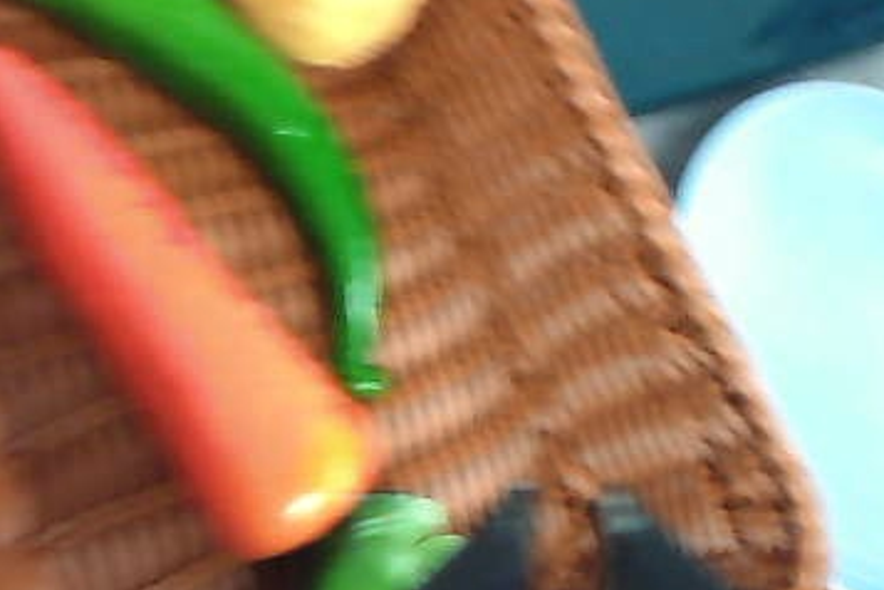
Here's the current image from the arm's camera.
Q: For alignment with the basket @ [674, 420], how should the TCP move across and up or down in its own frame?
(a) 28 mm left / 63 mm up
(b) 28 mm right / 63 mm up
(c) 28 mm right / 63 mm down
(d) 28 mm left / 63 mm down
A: c
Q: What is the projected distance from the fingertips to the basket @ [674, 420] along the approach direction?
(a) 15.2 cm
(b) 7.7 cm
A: a
